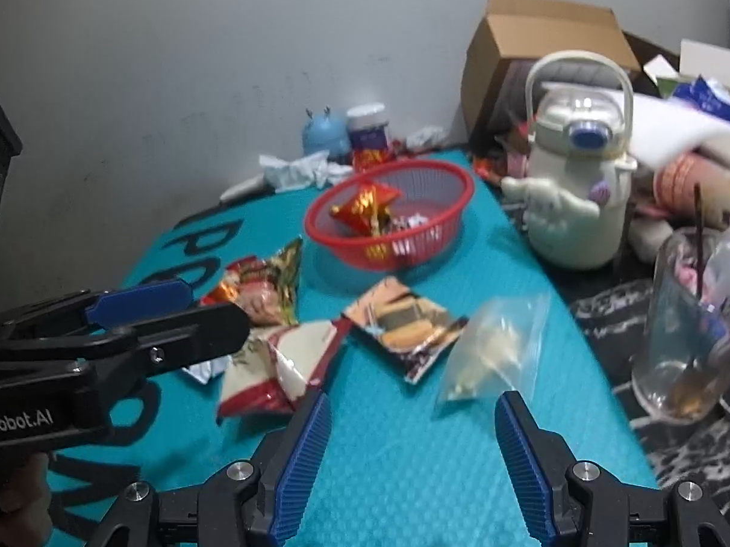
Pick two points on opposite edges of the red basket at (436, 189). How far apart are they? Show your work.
Actual span ≈ 15.6 cm
Opposite edges: (314, 240), (473, 193)
Span in pixels = √((473 − 314)² + (240 − 193)²) = 166 px
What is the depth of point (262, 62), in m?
0.523
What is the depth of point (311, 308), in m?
0.354
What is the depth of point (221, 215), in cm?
58.8
